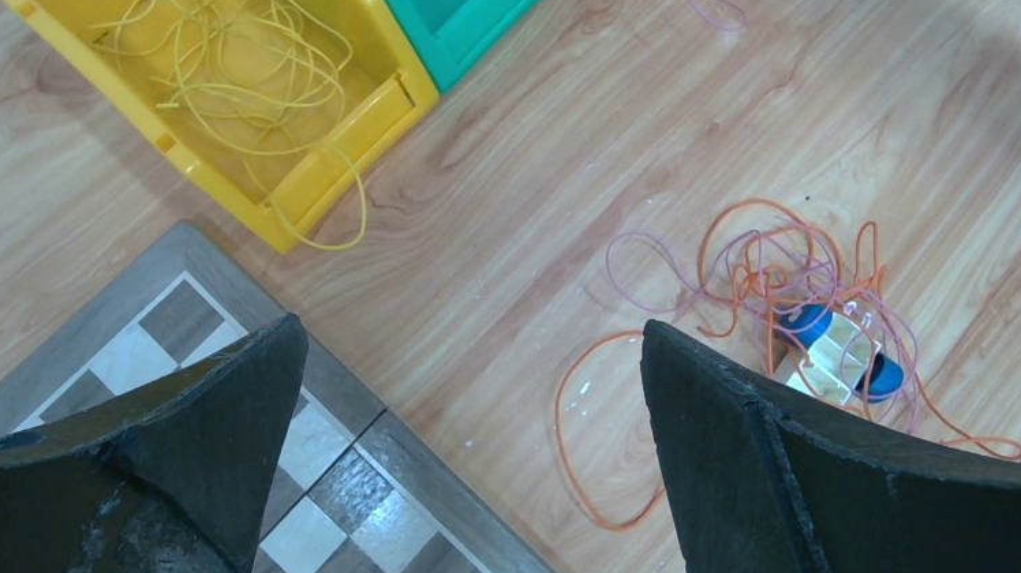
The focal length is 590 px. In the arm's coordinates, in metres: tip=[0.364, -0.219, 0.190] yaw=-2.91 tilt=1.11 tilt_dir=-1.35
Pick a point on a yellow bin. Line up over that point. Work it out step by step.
Yellow bin: pixel (336, 171)
Going straight down, the gripper lands at: (460, 367)
Error right in the image ≈ -0.066 m
Error up in the image ≈ 0.096 m
Image right, in the arm's axes = (cos(yaw), sin(yaw)) = (cos(-2.91), sin(-2.91)) = (-0.973, -0.230)
Image up, in the arm's axes = (-sin(yaw), cos(yaw)) = (0.230, -0.973)
Move = error right · image right + error up · image up = -0.066 · (-0.973, -0.230) + 0.096 · (0.230, -0.973) = (0.086, -0.078) m
New position = tip + move = (0.364, -0.219) + (0.086, -0.078) = (0.450, -0.297) m
Length of the move = √(0.086² + (-0.078)²) = 0.116 m
Lined up before moving (within 0.02 m)? 0.116 ≥ 0.02, so no
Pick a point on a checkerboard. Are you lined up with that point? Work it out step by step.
Checkerboard: pixel (160, 340)
Going straight down, the gripper lands at: (460, 367)
Error right in the image ≈ -0.150 m
Error up in the image ≈ 0.010 m
Image right, in the arm's axes = (cos(yaw), sin(yaw)) = (cos(-2.91), sin(-2.91)) = (-0.973, -0.230)
Image up, in the arm's axes = (-sin(yaw), cos(yaw)) = (0.230, -0.973)
Move = error right · image right + error up · image up = -0.150 · (-0.973, -0.230) + 0.010 · (0.230, -0.973) = (0.148, 0.025) m
New position = tip + move = (0.364, -0.219) + (0.148, 0.025) = (0.512, -0.194) m
Length of the move = √(0.148² + 0.025²) = 0.150 m
Lined up (within 0.02 m)? 0.150 ≥ 0.02, so no
